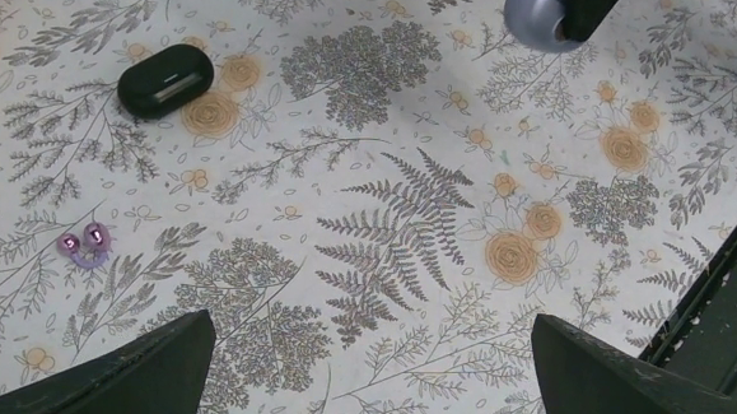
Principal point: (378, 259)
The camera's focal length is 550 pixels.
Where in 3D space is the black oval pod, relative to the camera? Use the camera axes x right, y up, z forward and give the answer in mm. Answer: [-138, 121, 363]
